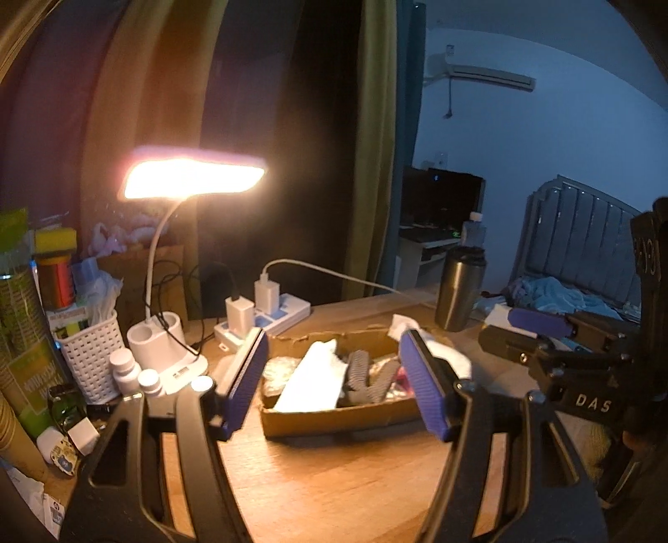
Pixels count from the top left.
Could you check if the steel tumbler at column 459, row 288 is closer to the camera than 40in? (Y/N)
Y

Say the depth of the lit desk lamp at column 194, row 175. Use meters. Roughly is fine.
0.17m

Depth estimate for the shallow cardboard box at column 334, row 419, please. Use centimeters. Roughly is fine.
23cm

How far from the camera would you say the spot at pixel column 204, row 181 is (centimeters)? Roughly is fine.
19cm

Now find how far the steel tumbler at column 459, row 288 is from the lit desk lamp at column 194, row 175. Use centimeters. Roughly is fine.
46cm

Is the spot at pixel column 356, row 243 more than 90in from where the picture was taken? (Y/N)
N

